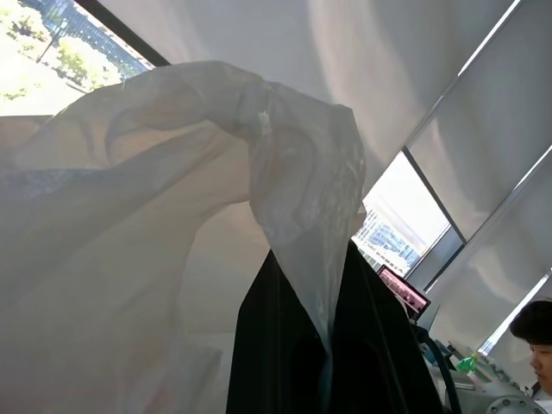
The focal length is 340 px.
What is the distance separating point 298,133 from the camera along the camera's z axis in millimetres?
78

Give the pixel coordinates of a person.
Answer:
(534, 341)

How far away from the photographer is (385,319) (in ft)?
0.203

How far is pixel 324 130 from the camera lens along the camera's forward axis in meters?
0.082

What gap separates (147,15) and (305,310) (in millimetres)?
881

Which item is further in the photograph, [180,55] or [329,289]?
[180,55]

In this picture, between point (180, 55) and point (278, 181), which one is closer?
point (278, 181)

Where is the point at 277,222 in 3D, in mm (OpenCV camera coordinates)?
(0, 3, 66)

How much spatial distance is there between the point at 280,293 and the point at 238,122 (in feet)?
0.163

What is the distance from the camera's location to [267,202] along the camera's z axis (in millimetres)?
69

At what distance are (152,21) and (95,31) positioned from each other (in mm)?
128

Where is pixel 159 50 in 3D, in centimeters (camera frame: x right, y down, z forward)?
(-27.4, -37.2, 80.3)

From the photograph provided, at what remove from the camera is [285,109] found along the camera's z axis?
0.083m

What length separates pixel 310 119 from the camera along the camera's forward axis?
0.268ft

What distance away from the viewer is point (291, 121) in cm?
8.0

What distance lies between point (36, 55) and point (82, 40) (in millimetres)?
121

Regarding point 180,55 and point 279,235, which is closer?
point 279,235

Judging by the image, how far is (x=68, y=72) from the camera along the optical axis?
81.2 cm
